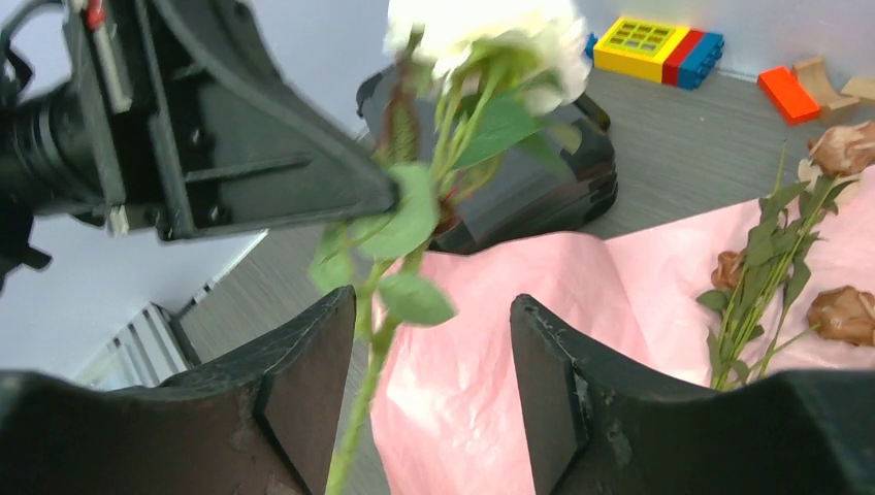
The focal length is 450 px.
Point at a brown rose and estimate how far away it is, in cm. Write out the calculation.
Position in the image: (840, 314)
Edges: (840, 288), (840, 340)
Apparent span = 340 - 288 = 52 px
Actual span ~ 4.0 cm
Depth = focal length * actual span / apparent span = 450 * 4.0 / 52 = 34.6 cm
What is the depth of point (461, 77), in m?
0.192
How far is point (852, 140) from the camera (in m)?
0.338
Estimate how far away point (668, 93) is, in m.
0.548
